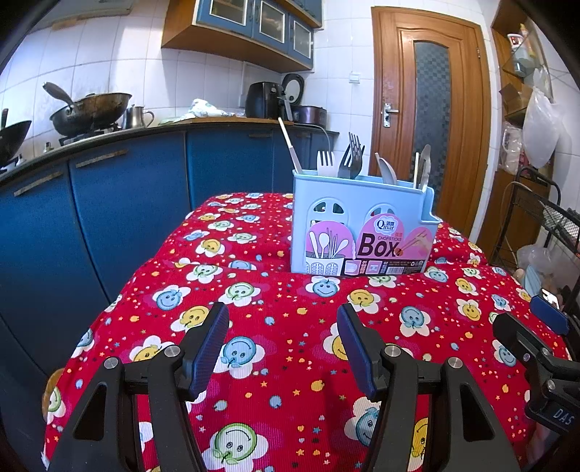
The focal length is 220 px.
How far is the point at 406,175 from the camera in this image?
1.332m

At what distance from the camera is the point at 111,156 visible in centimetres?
41.0

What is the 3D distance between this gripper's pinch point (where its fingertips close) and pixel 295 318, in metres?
0.065

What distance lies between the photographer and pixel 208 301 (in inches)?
8.08

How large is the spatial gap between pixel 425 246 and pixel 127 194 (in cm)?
68.3

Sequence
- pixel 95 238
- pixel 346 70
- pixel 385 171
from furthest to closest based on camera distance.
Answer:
pixel 346 70, pixel 95 238, pixel 385 171

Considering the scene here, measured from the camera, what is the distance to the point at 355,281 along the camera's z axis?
24.0 cm

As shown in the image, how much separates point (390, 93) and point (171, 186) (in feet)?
4.827

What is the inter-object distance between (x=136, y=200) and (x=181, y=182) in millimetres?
163

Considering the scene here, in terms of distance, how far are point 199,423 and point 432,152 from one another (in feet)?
5.487

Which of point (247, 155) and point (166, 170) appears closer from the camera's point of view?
point (166, 170)

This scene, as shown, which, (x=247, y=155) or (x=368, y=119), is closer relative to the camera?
(x=247, y=155)

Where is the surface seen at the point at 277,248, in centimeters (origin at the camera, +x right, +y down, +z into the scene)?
(-1.1, 0.0, 31.0)

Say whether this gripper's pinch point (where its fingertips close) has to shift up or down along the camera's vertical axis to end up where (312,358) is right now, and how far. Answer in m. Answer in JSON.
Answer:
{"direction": "down", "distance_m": 0.048}

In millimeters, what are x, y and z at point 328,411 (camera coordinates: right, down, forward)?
(28, 104, 115)

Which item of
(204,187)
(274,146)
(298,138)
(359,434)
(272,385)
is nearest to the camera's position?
(359,434)

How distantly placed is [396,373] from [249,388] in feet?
0.352

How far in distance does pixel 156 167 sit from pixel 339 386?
26.71 inches

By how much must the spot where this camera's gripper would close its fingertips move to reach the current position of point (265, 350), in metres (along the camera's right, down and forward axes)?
(-0.015, 0.043, 0.030)

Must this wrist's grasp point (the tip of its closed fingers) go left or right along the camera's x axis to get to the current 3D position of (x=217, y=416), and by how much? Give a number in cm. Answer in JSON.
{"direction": "left", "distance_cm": 4.3}

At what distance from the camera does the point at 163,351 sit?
0.230 feet

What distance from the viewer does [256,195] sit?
52.2cm

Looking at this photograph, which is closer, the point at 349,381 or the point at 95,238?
the point at 349,381

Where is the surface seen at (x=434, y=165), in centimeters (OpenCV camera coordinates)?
(101.4, -56.8, 119.4)

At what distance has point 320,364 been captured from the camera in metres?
0.150

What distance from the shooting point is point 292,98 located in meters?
1.416

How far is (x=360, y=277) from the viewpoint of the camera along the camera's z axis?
0.248 metres
